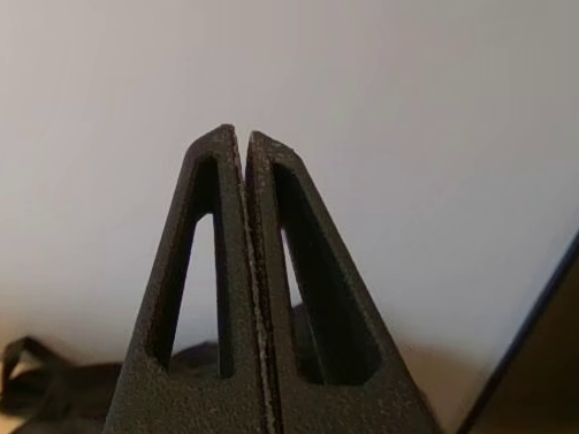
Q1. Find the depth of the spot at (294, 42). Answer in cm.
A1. 63.0 cm

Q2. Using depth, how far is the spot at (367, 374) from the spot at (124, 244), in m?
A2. 0.685 m

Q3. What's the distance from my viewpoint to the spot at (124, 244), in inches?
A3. 29.6 in

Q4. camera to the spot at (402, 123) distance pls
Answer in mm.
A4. 709 mm

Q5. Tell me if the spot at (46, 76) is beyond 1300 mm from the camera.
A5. no

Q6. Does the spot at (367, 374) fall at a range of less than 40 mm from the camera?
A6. no

